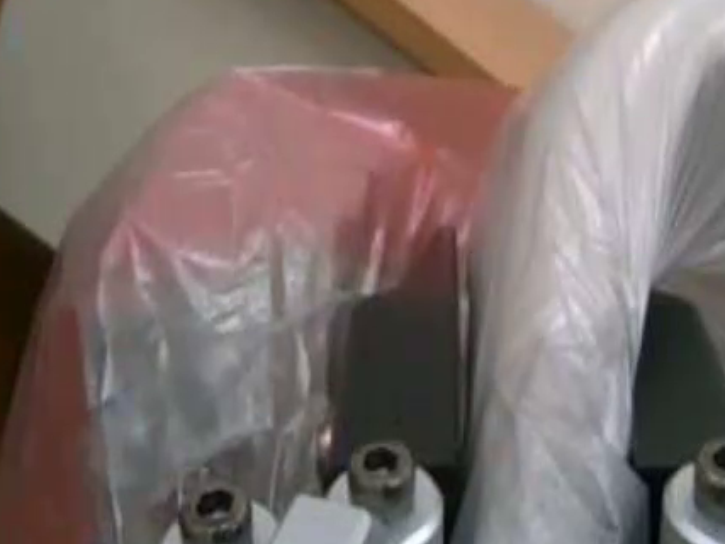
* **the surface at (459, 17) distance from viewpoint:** 382 millimeters
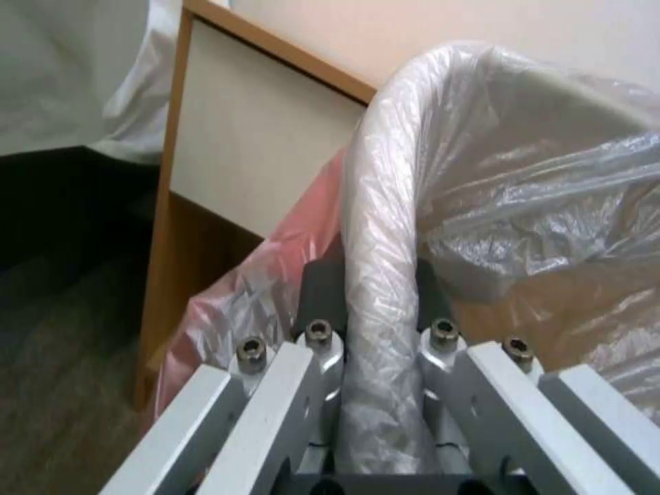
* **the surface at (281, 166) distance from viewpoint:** 362 millimeters
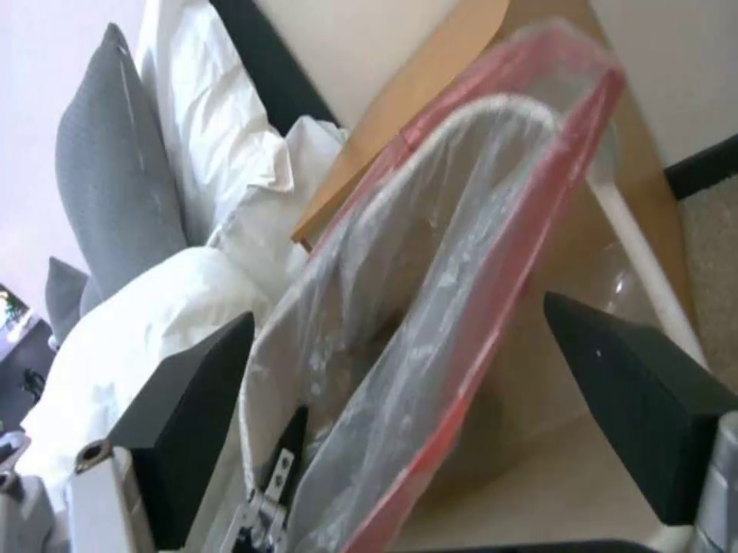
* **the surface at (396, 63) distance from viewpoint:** 719 millimeters
